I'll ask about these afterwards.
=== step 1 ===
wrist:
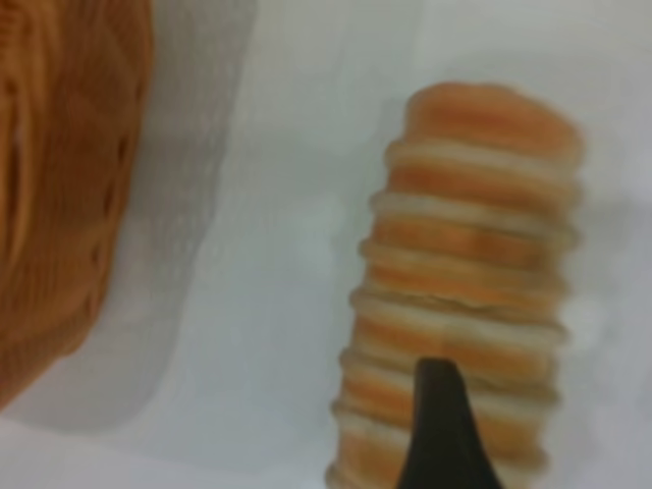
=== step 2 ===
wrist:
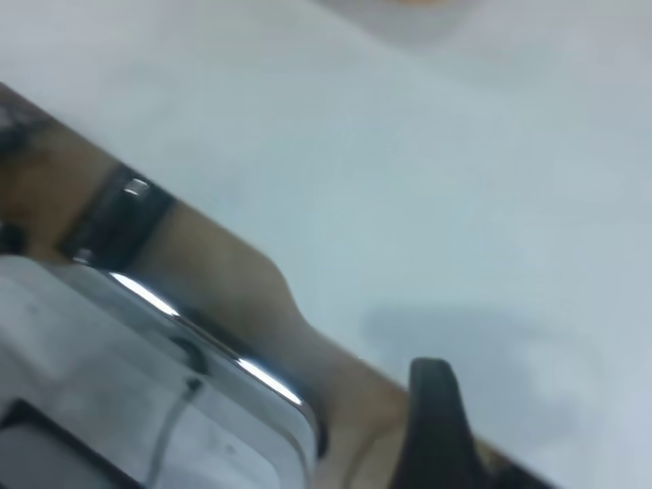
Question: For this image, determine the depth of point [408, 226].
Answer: 42.3 centimeters

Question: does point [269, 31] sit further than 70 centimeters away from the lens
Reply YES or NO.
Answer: NO

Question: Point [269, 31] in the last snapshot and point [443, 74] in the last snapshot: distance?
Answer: 12.8 centimeters

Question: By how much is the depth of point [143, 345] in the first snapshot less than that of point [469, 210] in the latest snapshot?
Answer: 19.5 centimeters

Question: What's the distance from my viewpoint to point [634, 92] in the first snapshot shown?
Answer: 20.0 centimeters

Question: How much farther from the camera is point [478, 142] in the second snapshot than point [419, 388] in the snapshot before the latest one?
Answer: 31.3 centimeters

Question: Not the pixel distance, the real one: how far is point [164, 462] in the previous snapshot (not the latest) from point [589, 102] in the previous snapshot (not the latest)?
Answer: 18.9 centimeters

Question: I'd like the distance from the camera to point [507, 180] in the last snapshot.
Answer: 42.1 centimeters

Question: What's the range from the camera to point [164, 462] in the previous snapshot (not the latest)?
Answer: 22.1 centimeters

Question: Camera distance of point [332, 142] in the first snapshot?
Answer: 21.8 centimeters

